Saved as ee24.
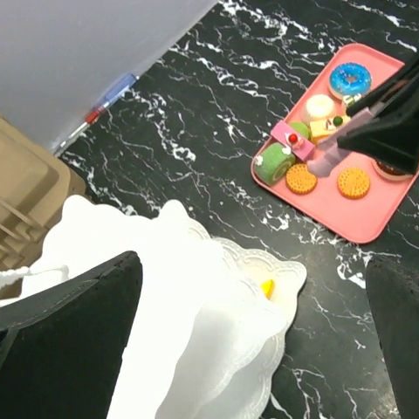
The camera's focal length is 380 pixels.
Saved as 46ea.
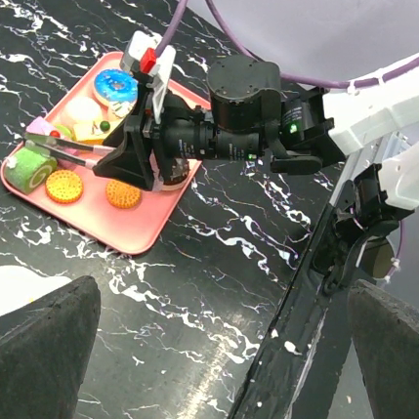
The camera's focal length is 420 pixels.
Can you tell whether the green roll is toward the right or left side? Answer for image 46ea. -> left
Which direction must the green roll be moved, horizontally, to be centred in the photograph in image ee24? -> left
